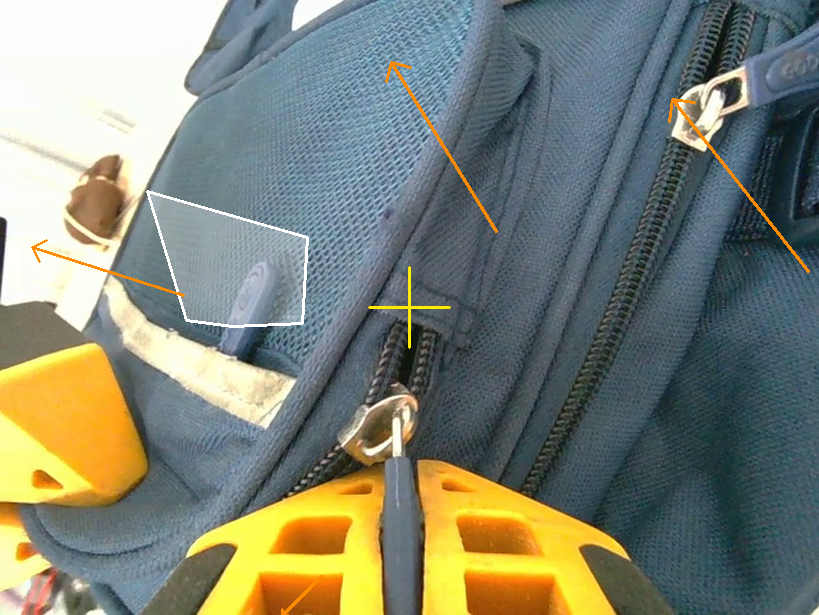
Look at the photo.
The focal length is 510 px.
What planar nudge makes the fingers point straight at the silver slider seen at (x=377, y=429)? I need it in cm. Shift 0.5 centimetres to the left and 1.8 centimetres up.
